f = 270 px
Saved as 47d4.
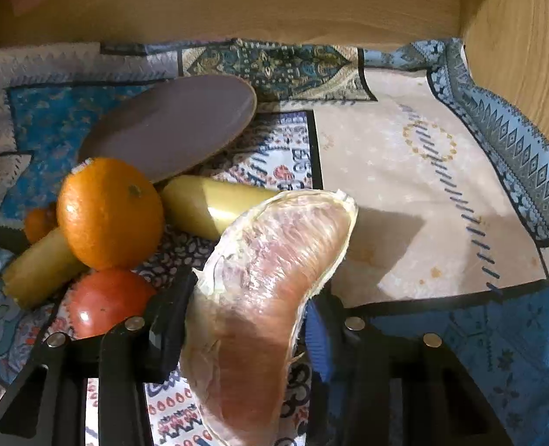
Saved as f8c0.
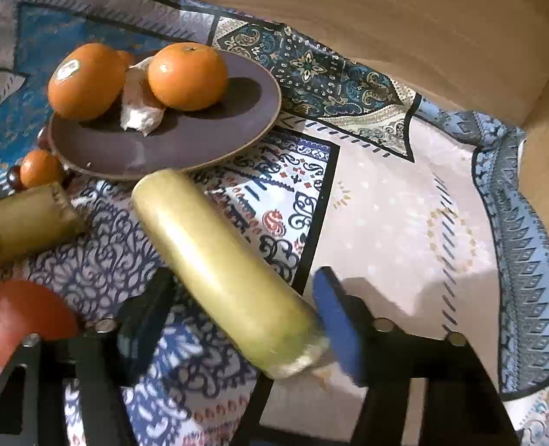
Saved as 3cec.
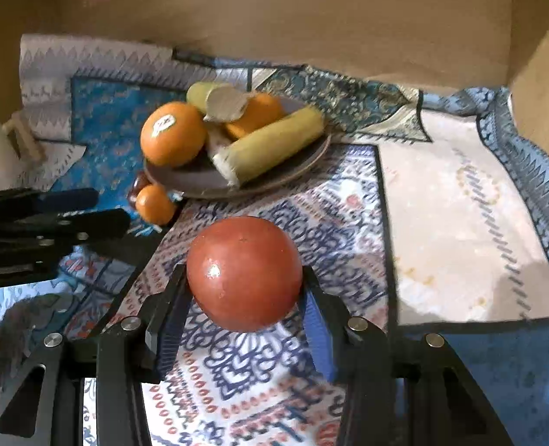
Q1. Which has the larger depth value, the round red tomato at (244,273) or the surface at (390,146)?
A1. surface at (390,146)

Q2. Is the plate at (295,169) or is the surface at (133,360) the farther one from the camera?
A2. plate at (295,169)

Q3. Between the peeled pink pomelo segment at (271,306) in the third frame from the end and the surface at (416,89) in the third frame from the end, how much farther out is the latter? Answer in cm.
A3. 17.0

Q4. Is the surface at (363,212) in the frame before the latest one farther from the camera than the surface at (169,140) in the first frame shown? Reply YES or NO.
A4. NO

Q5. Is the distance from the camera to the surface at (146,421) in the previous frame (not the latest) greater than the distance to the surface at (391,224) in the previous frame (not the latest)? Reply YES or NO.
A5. NO

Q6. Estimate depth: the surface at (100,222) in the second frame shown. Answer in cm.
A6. 13.3

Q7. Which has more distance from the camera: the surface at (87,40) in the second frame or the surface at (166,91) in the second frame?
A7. surface at (87,40) in the second frame

